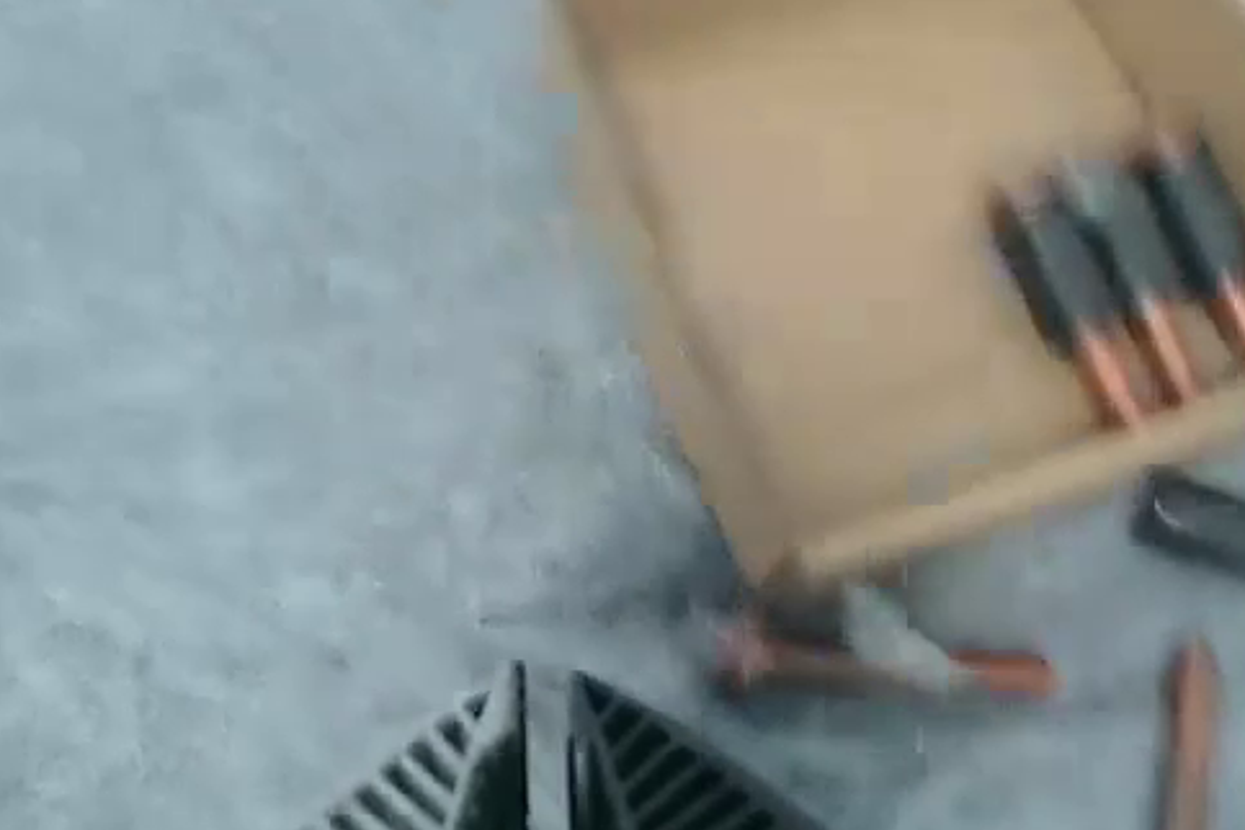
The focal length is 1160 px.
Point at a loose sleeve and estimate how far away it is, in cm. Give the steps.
Position in the image: (1225, 529)
Endpoints: (1208, 570), (1236, 493)
Size in pixels = sqrt((1236 - 1208)^2 + (570 - 493)^2) = 82 px
Real size ≈ 1.8 cm
Distance = focal length * real size / size in pixels = 1160 * 1.8 / 82 = 25.5 cm
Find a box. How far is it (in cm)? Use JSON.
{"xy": [867, 238], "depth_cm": 27.5}
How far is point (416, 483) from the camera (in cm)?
25.3
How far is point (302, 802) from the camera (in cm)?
23.0
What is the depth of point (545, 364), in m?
0.26
